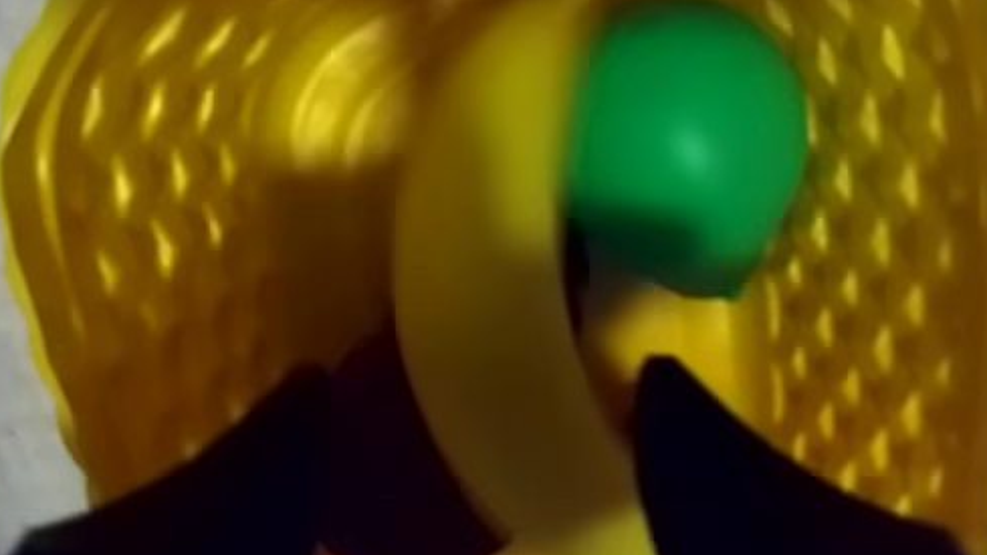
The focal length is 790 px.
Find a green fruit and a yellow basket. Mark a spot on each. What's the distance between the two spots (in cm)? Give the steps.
Green fruit: at (687, 152), depth ≈ 16.3 cm
Yellow basket: at (216, 95), depth ≈ 16.2 cm
Gap in the image plane ≈ 10.2 cm
Depth gap = 16.3 - 16.2 = 0.1 cm
Straight-line distance = sqrt(gap in the image plane^2 + depth gap^2) = sqrt(10.2^2 + 0.1^2) = 10.2 cm
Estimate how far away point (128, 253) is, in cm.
13.3
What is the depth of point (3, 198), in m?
0.099
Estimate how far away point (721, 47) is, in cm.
16.5
